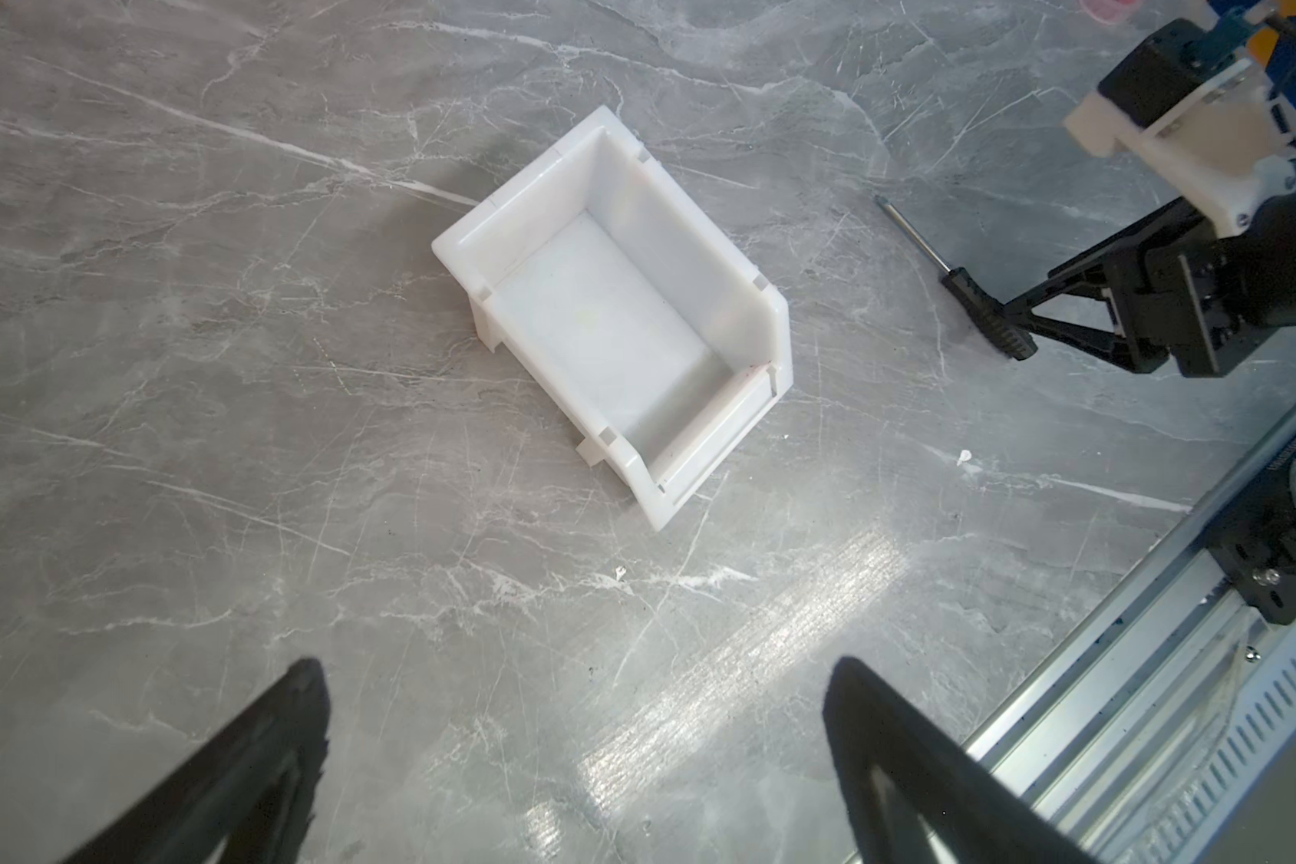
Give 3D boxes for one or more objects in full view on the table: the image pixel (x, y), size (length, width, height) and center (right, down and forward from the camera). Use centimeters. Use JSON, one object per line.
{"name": "white plastic bin", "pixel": [663, 344], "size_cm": [17.4, 12.3, 7.8], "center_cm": [-1.4, -5.6, 29.0]}

